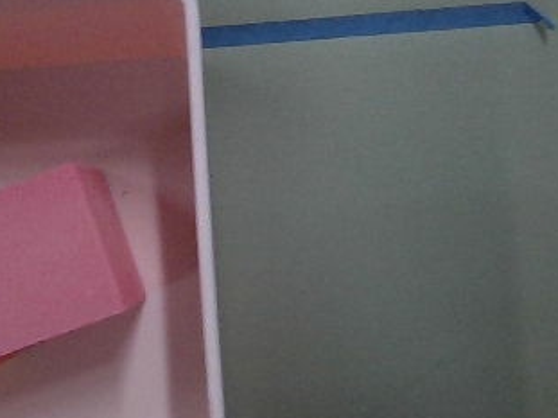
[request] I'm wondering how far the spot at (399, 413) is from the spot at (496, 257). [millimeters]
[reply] 83mm.
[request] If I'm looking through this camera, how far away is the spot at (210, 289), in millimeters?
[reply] 281mm.
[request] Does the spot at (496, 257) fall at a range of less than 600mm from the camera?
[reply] Yes.
